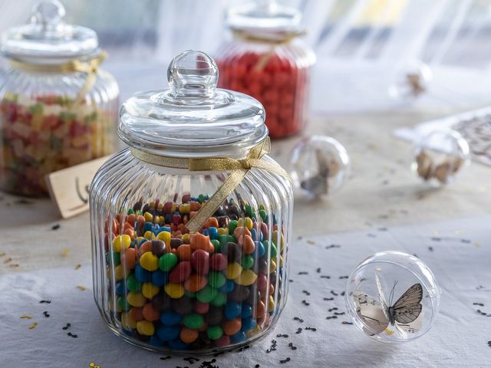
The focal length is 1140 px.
**Quick check: width of the glass jar lid near column 192, row 114 in cm?**
9.1

**narrower than 8 cm, the clear plastic ornament ball near column 393, row 297? (yes/no)**
yes

**Work out how far the clear plastic ornament ball near column 393, row 297 is from the camera's viewpoint. Report lengths in cm.**
74.3

